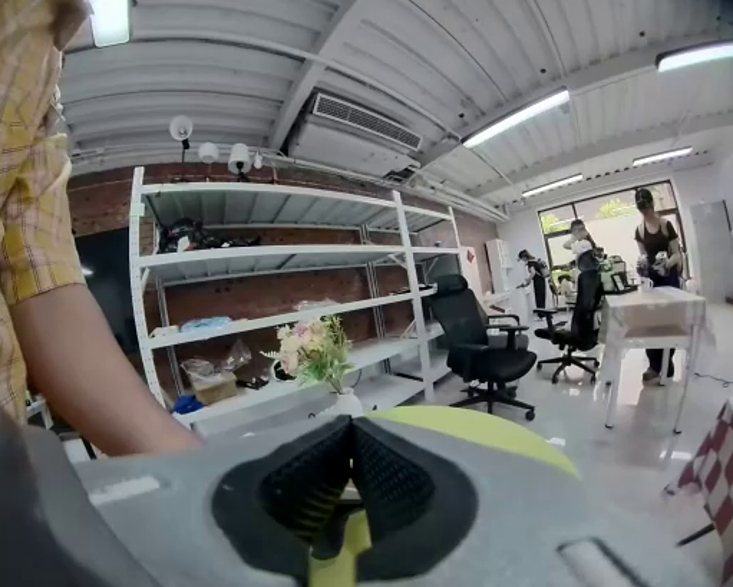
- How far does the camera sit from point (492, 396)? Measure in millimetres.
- 1523 mm
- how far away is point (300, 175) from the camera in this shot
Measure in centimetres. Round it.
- 233 cm
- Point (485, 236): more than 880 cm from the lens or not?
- no
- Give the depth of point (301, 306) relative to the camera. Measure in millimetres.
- 1608 mm
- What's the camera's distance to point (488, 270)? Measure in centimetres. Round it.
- 522 cm
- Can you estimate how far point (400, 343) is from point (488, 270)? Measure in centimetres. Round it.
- 433 cm
